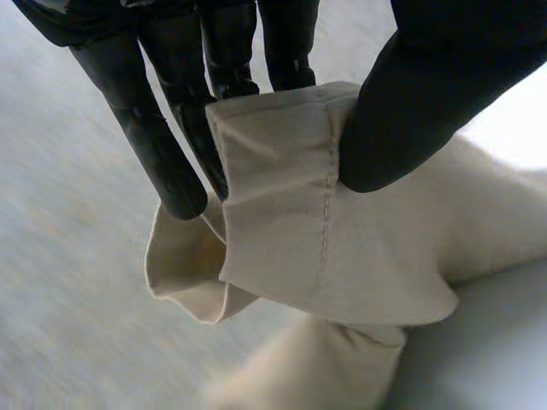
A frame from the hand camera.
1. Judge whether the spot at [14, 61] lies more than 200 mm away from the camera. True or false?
True
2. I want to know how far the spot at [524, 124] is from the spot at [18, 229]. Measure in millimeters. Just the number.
817
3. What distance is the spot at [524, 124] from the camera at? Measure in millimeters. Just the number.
513
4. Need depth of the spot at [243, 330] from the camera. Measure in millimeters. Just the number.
596
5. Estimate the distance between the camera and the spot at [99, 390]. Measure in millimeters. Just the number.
539
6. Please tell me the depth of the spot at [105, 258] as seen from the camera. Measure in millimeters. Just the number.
561
